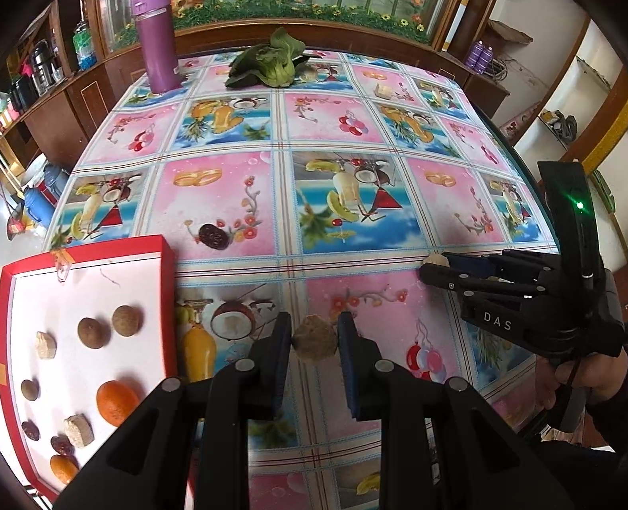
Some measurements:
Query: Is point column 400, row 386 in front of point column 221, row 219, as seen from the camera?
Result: yes
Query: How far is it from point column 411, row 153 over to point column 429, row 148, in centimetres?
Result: 4.6
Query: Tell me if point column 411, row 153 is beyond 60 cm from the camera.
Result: no
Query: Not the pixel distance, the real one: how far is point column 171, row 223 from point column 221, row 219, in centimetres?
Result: 5.0
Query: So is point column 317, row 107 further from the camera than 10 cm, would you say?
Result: yes
